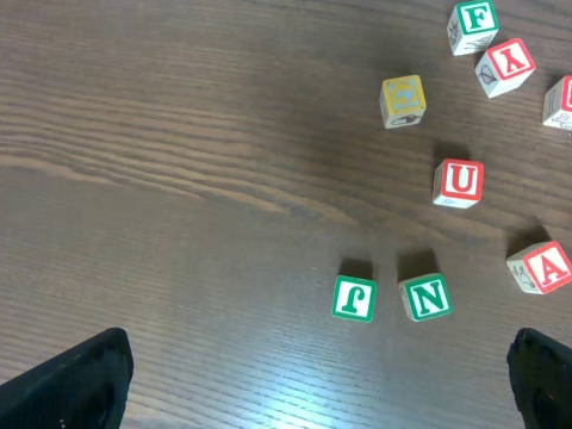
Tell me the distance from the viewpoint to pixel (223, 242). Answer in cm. Around 33.7 cm
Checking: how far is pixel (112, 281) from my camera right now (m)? Around 0.345 m
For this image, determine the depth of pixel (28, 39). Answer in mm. Around 400 mm
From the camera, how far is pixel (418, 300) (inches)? Around 10.9 in
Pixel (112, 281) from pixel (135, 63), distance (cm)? Around 20.4 cm
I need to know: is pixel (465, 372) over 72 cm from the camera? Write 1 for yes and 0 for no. 0
